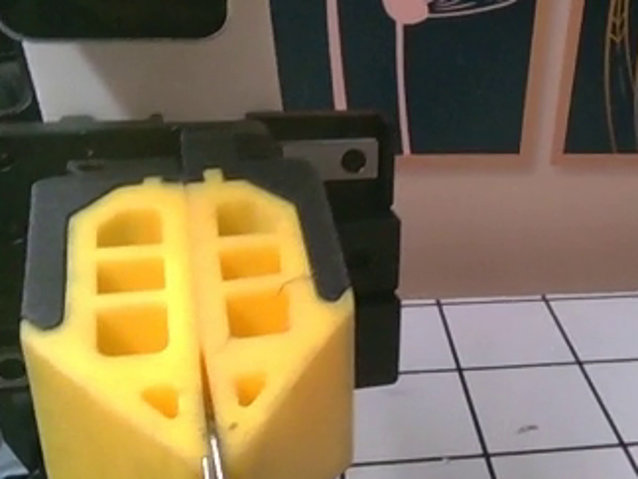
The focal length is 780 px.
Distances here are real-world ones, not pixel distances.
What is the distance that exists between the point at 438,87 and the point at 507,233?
0.16 metres

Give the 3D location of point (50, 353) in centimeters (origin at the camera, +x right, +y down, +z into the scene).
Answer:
(-3.8, 1.6, 11.6)

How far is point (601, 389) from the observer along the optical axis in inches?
22.78

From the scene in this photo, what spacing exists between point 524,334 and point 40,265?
0.57 metres

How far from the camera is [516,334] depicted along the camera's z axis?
65.0cm

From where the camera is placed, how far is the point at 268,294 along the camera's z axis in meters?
0.13

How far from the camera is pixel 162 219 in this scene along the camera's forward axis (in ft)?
0.46

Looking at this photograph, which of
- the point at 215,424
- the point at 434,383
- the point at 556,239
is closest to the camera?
the point at 215,424

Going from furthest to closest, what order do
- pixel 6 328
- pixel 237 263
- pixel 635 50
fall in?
pixel 635 50 → pixel 6 328 → pixel 237 263

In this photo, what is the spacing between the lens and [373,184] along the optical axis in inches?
7.37

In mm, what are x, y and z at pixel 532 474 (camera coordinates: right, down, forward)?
(143, 158, 501)

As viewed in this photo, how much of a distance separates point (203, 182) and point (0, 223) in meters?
0.05

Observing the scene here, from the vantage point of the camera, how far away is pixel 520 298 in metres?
0.70

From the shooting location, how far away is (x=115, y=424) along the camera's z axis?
0.362ft

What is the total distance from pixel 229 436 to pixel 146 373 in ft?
0.05

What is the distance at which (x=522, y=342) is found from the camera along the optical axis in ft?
2.10

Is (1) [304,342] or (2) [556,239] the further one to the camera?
(2) [556,239]

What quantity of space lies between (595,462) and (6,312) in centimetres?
44.2

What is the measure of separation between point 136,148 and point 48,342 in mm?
60

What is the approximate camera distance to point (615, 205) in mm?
745

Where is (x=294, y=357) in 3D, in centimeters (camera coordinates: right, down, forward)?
(-0.3, 1.8, 11.7)

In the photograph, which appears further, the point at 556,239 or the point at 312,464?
the point at 556,239

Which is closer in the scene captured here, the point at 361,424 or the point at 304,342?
the point at 304,342
